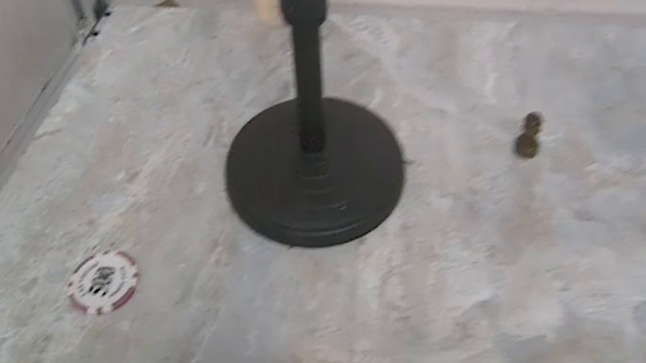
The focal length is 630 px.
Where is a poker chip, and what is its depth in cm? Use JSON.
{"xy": [105, 284], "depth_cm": 36.3}
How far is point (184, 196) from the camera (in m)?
0.41
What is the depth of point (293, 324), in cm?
33.6
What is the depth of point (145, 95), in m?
0.48
